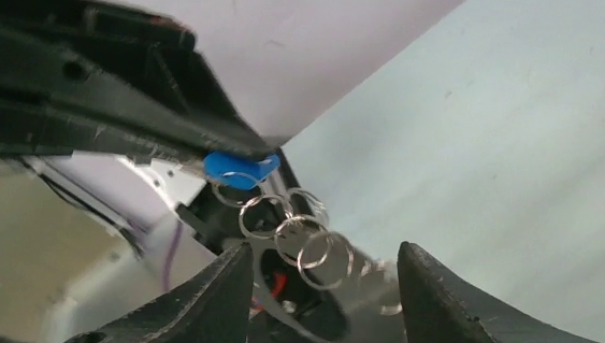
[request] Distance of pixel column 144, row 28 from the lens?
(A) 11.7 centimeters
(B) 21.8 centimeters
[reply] B
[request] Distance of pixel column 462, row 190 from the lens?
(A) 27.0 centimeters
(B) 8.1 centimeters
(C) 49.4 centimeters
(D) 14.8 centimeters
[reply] C
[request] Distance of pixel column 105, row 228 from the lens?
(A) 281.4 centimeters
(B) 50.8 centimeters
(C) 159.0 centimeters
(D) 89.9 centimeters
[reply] D
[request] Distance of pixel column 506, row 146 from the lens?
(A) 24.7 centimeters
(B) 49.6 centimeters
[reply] B
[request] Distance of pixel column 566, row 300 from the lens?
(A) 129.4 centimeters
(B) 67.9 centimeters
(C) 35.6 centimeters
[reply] C
